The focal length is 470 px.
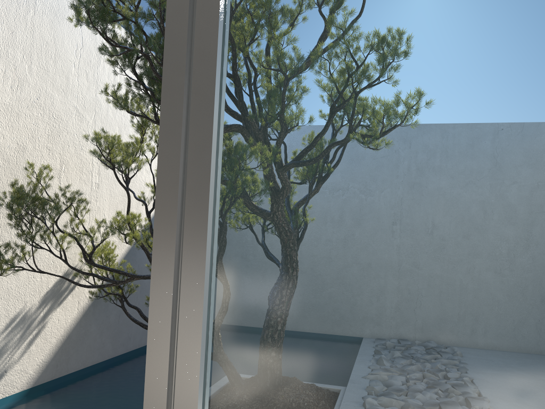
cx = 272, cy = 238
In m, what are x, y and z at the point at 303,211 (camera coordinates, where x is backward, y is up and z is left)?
(-0.33, 0.02, -0.02)

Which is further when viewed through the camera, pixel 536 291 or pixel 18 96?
pixel 18 96

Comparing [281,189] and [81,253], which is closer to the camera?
[281,189]

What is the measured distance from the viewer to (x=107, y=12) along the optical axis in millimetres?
2329

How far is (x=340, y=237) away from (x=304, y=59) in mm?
128

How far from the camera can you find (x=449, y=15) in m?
0.31

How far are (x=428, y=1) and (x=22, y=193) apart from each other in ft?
9.58

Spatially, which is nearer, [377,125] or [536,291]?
[536,291]

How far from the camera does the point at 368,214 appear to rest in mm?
317

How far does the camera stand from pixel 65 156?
3590 millimetres

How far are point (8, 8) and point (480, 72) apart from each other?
3535mm

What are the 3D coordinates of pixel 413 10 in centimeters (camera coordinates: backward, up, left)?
(-31, 15, -9)

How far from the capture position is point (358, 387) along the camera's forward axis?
1.04 feet

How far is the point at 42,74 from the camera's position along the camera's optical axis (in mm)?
3327

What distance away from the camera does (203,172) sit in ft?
1.10

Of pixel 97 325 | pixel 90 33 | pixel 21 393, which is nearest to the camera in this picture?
pixel 21 393

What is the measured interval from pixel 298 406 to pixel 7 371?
3418 mm

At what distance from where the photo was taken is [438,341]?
0.30 m

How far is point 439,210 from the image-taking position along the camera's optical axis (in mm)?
307

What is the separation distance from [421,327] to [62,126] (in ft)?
12.3

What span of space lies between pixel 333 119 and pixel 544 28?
0.14 m

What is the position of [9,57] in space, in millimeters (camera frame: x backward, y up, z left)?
(-3034, 1165, 1696)

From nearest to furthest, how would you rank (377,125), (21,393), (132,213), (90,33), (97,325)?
(377,125) → (132,213) → (21,393) → (90,33) → (97,325)
